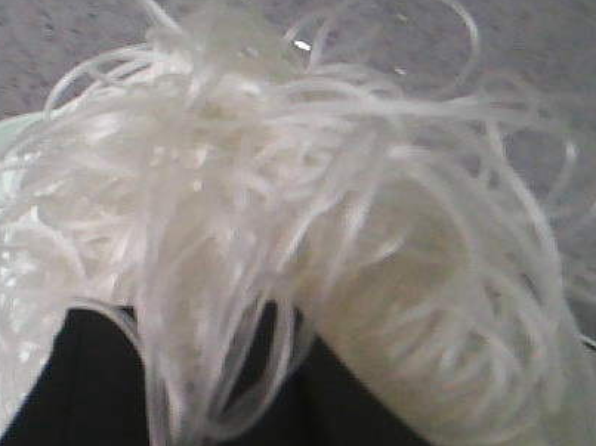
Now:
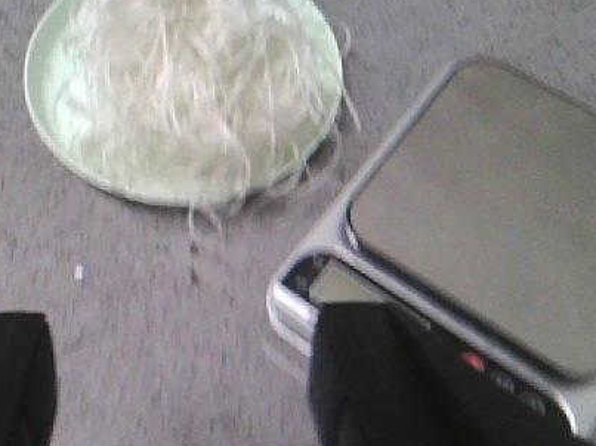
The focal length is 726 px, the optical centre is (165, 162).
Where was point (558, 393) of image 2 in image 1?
out of view
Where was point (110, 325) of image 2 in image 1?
out of view
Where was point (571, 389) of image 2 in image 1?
out of view
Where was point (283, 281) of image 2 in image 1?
out of view
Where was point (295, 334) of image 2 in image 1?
out of view
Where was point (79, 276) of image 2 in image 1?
out of view
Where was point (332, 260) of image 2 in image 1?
out of view
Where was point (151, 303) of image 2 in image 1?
out of view
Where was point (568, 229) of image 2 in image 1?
out of view
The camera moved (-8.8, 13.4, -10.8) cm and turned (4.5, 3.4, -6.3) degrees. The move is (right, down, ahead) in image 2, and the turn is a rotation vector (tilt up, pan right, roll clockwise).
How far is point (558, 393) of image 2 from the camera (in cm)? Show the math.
Match in image 1: out of view, so can't triangulate
Depth by eye ≈ 32.7 cm
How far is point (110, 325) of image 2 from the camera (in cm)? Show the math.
Match in image 1: out of view, so can't triangulate
Depth by eye ≈ 36.7 cm
